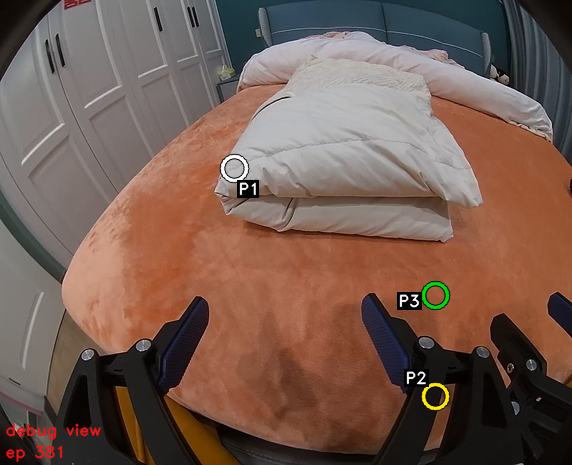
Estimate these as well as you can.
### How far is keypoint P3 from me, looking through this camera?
That's 16.7 centimetres.

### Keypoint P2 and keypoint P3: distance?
~15.6 centimetres

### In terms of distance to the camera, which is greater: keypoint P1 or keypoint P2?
Keypoint P1 is farther.

